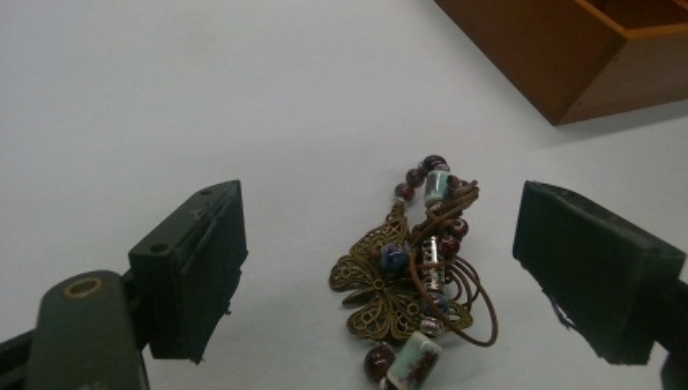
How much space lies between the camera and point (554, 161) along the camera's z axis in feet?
0.565

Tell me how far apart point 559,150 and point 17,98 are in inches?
10.14

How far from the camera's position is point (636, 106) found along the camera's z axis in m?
0.202

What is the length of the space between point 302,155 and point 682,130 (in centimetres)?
21.6

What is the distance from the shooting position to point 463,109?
7.40 inches

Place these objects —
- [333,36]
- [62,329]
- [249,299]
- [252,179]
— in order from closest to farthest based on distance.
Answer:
[62,329] → [249,299] → [252,179] → [333,36]

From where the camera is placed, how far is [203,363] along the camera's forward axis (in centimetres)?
10.4

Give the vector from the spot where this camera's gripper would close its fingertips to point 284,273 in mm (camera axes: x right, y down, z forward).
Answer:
(-31, 21, 11)

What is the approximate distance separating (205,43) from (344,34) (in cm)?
8.3

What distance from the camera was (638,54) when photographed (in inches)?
6.26

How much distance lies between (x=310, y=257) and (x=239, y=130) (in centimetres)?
7.1

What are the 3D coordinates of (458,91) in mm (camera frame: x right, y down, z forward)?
(65, -57, 197)

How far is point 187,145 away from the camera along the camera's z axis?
0.498ft

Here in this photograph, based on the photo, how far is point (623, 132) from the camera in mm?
192

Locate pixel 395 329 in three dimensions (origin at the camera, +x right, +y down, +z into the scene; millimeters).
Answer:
(16, 41, 108)

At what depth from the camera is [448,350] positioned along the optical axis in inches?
4.47

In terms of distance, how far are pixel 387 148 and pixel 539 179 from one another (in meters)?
0.073

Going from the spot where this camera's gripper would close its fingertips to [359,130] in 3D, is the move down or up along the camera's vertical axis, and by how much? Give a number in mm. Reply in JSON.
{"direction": "up", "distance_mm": 37}

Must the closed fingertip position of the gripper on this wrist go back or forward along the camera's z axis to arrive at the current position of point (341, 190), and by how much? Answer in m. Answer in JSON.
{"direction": "forward", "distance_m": 0.034}

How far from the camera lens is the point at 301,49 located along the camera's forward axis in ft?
0.667

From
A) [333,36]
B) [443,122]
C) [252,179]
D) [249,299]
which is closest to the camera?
[249,299]

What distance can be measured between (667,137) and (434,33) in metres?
0.147

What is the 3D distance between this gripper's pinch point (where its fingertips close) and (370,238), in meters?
0.020

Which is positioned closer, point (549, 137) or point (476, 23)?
point (549, 137)

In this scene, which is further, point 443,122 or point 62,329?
point 443,122

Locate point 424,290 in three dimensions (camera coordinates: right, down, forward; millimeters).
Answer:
(22, 26, 95)

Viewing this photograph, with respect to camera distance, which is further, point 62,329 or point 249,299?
point 249,299
